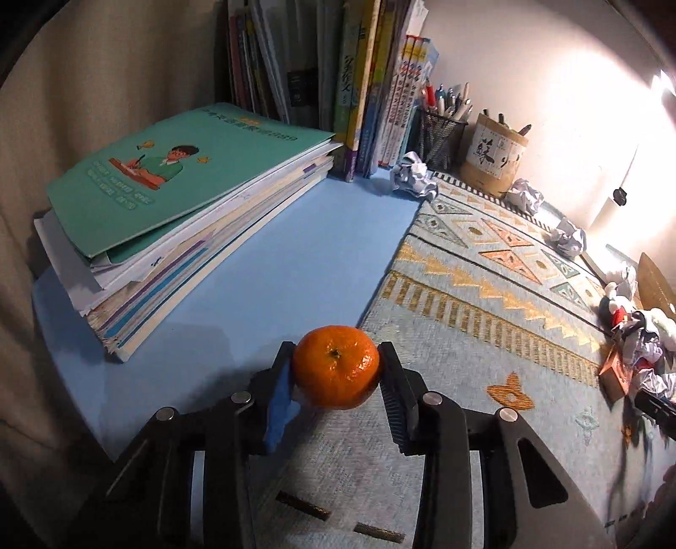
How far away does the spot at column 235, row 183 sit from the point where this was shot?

roughly 168 mm

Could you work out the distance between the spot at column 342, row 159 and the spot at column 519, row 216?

roughly 284 mm

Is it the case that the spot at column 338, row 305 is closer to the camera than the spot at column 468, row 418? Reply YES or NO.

NO

